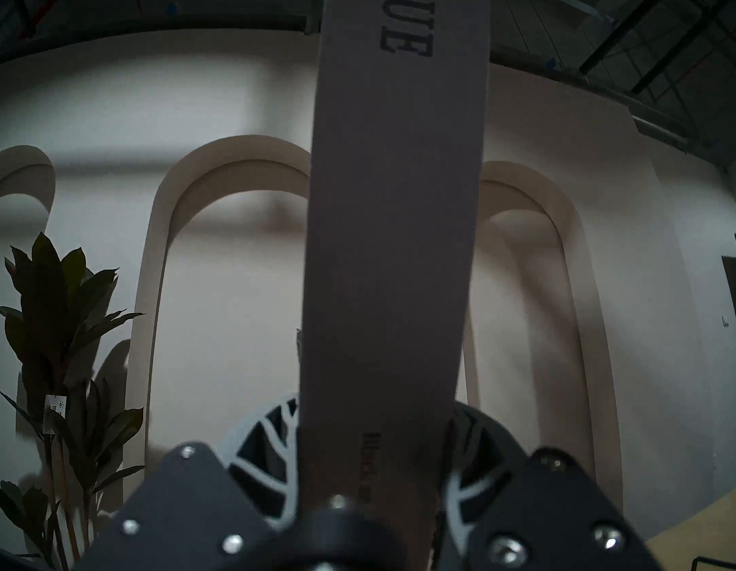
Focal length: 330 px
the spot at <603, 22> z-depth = 331 cm
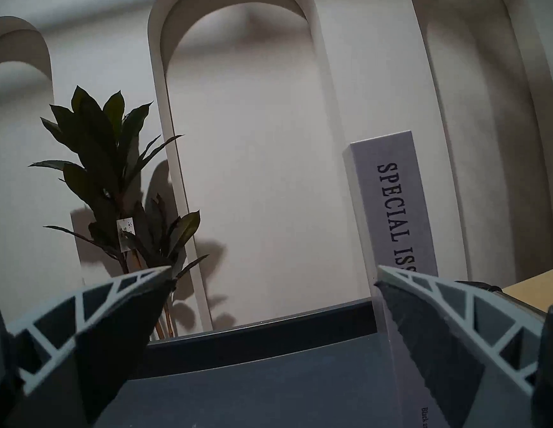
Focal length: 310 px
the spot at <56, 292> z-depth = 154 cm
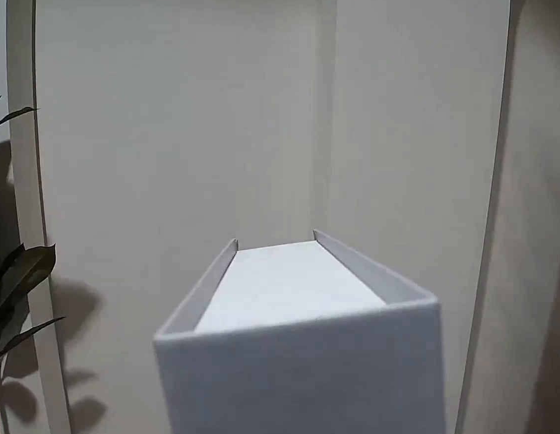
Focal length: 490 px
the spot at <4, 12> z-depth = 117 cm
